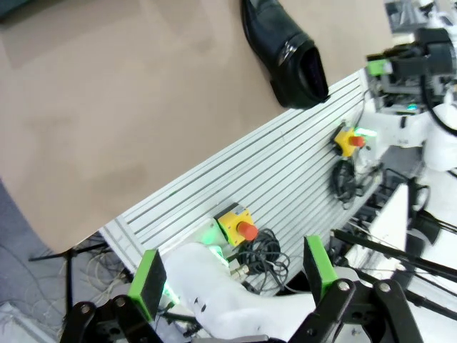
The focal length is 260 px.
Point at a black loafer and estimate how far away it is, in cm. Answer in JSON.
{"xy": [286, 50], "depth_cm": 40.9}
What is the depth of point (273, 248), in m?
0.765
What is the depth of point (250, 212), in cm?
71.8
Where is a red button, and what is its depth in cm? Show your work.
Pixel: (245, 229)
Endpoints: (240, 222), (255, 237)
Apparent size = √((255 − 240)² + (237 − 222)²) = 21 px
True size ≈ 5.1 cm
Depth = focal length × true size ÷ apparent size = 260 × 5.1 ÷ 21 = 63.1 cm
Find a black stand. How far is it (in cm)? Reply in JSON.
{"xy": [68, 294], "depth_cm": 56.7}
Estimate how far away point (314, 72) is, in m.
0.444
